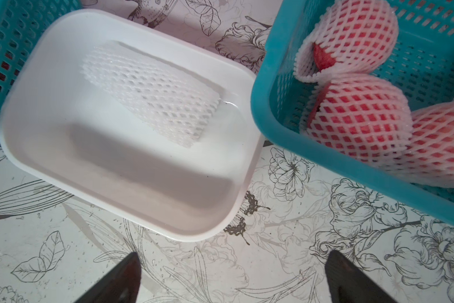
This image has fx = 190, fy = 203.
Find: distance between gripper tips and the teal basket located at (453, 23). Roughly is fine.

35 cm

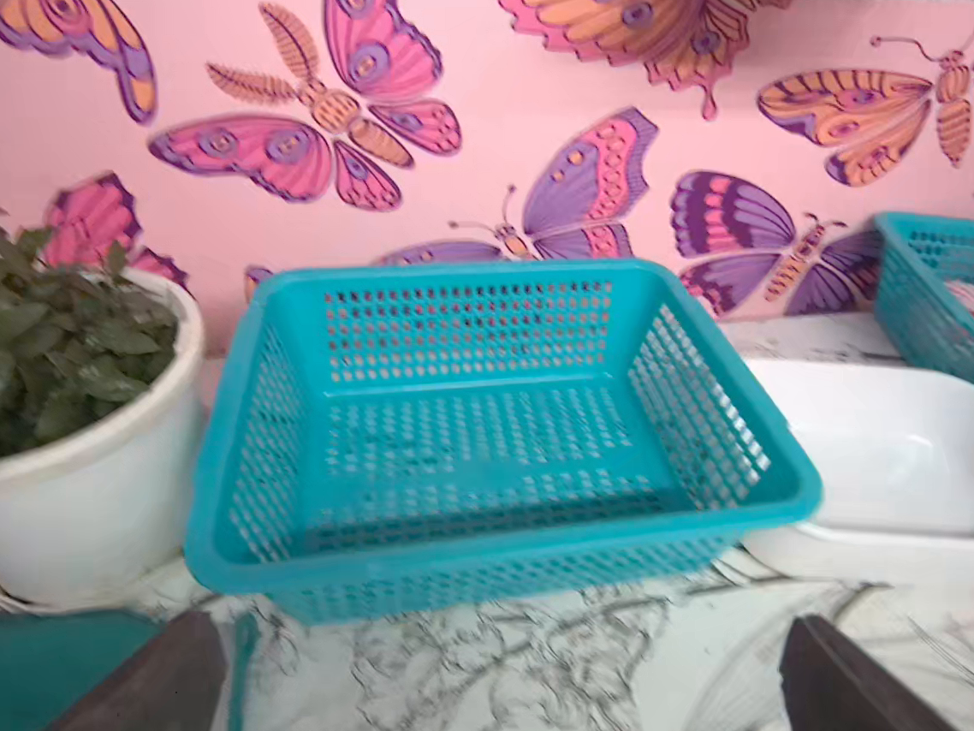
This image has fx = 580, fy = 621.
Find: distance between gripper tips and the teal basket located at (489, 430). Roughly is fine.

39 cm

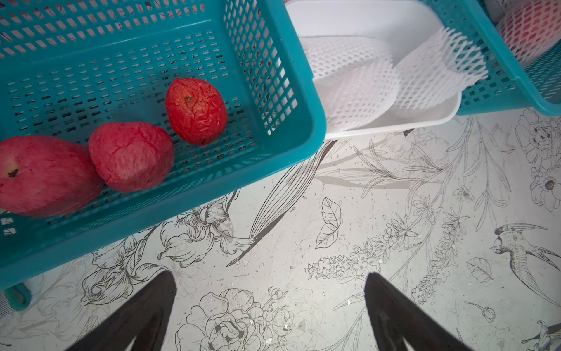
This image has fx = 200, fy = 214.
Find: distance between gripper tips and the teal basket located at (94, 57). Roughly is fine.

33 cm

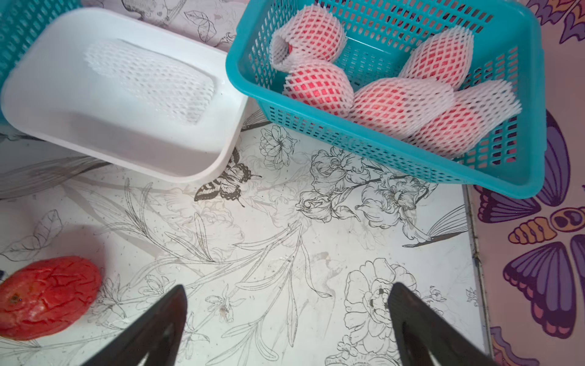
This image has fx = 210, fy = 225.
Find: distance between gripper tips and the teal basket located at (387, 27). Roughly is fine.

40 cm

